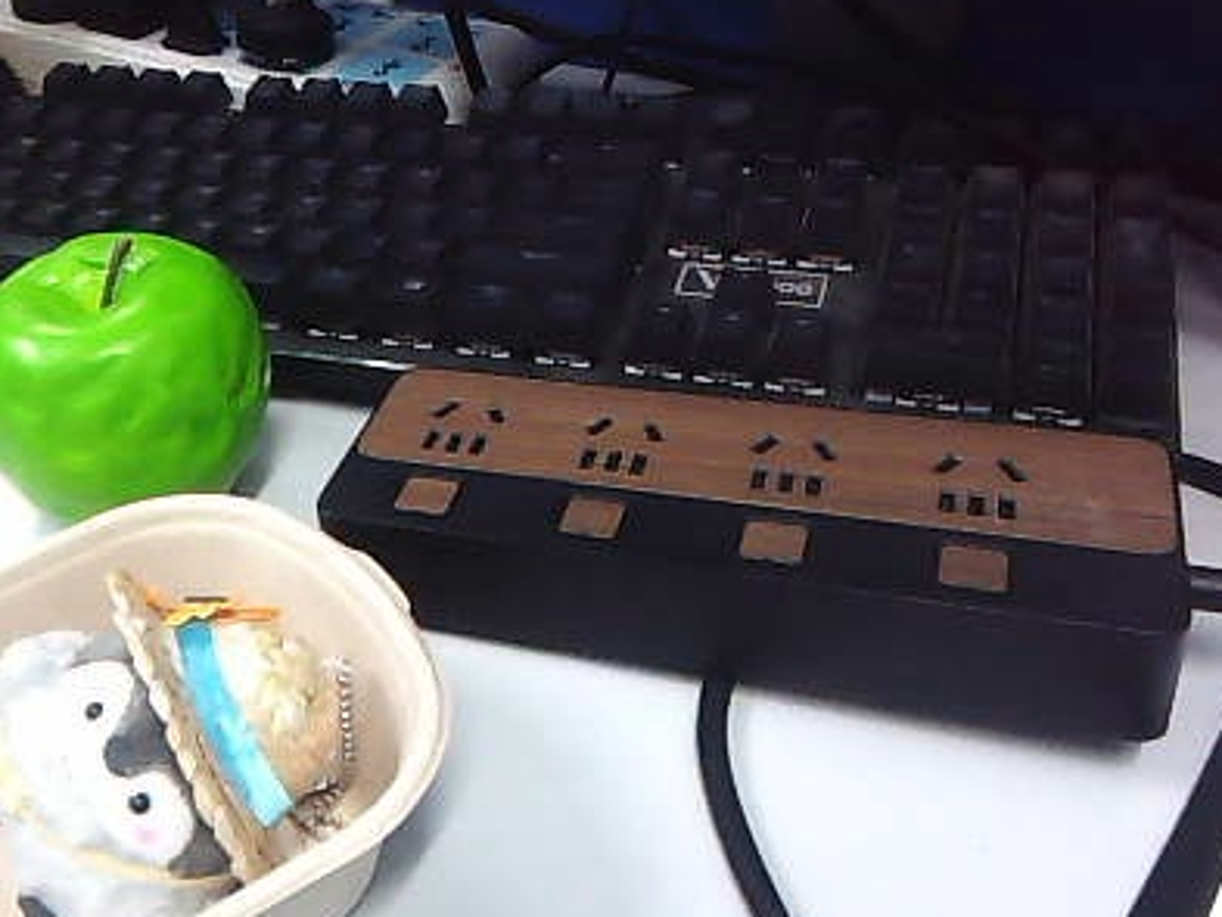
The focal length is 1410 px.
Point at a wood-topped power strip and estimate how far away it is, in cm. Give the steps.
Location: (881, 557)
Endpoints: (328, 491), (1186, 598)
Apparent size = √((1186 − 328)² + (598 − 491)²) = 865 px
Actual size ≈ 19.3 cm
Depth = focal length × actual size / apparent size = 1410 × 19.3 / 865 = 31.5 cm
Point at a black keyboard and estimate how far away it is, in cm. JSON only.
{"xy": [763, 247], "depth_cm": 41.4}
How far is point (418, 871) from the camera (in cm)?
30.4
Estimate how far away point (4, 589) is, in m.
0.318
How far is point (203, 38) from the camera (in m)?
0.573
